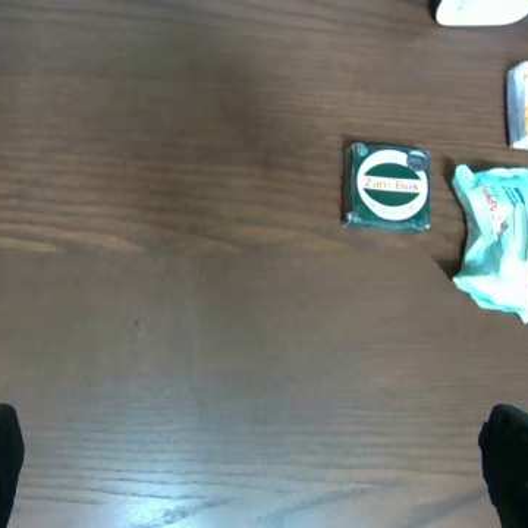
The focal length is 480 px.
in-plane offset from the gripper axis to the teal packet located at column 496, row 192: 194 mm to the right / 39 mm down.
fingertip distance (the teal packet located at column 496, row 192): 348 mm.
